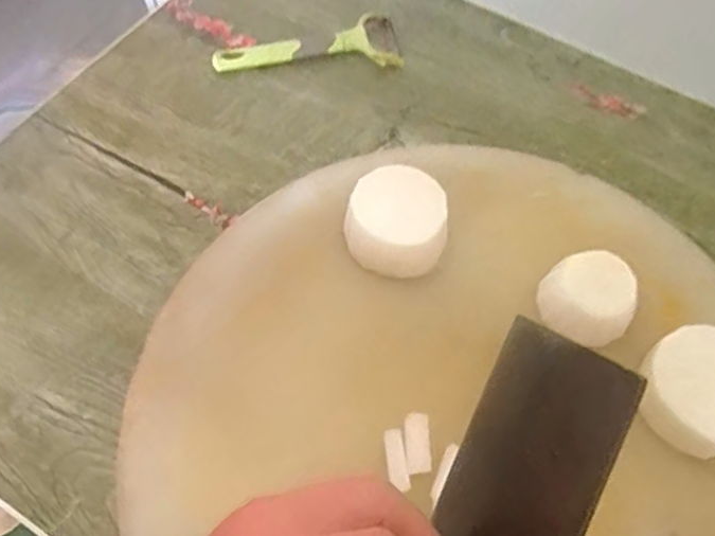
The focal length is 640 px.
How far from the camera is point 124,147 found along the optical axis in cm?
52.2

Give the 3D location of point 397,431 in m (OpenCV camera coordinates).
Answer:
(0.024, 0.098, 0.380)

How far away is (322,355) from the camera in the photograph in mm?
411

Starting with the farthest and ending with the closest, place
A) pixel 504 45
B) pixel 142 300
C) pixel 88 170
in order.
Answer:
pixel 504 45 > pixel 88 170 > pixel 142 300

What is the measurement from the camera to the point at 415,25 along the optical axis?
1.916ft

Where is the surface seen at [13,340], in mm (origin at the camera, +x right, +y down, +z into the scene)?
(-231, 49, 443)

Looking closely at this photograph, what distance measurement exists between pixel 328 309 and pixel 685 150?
12.98 inches

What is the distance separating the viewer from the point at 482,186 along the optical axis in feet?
1.509

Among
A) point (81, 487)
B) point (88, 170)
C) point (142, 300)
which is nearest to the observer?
point (81, 487)

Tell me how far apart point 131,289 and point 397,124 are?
246 millimetres

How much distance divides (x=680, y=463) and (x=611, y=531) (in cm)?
5.9

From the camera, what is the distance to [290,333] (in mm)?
416

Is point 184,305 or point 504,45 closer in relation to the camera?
point 184,305

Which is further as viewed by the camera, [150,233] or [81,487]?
[150,233]

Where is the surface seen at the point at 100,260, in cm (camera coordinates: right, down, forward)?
(-18.6, -0.6, 47.4)

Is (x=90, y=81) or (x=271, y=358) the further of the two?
(x=90, y=81)

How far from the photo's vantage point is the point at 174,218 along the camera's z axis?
0.490m

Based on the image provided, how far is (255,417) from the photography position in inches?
15.42

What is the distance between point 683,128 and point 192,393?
1.459ft

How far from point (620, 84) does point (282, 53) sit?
298 mm

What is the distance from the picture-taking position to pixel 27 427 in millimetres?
418

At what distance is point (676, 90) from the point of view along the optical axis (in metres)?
0.549

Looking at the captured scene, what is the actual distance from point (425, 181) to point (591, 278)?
0.409 feet
